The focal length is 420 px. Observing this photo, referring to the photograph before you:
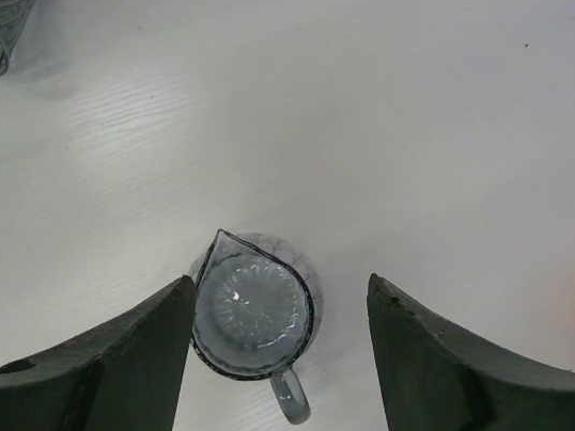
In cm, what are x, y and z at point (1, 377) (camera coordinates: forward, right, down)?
(6.6, -4.6, 2.6)

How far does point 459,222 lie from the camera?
14.10 inches

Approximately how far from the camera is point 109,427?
76 millimetres

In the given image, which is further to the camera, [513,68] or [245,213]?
[513,68]

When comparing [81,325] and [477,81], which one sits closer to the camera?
[81,325]

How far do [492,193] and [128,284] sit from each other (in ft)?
1.037

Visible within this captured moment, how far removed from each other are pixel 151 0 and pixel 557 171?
0.386 metres

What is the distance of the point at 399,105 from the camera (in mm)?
367

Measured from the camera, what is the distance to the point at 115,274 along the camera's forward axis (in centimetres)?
33.4

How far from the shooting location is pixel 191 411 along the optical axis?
325mm

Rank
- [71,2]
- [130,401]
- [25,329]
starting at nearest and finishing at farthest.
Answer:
[130,401] < [25,329] < [71,2]

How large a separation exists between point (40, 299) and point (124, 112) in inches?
6.49

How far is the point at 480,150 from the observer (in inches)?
14.46

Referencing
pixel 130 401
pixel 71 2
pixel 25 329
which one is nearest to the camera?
pixel 130 401

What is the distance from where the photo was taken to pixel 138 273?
1.099 ft

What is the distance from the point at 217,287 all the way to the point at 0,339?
0.567 feet

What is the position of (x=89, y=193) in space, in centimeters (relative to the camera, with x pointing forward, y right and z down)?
(34.0, -16.1, -1.8)

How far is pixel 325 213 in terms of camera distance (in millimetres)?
351

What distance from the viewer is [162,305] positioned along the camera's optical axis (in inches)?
4.37

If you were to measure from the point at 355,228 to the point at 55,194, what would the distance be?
0.809 feet

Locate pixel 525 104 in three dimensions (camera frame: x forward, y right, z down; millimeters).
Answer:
(376, 214, -101)

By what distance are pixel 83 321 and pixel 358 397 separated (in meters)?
0.228
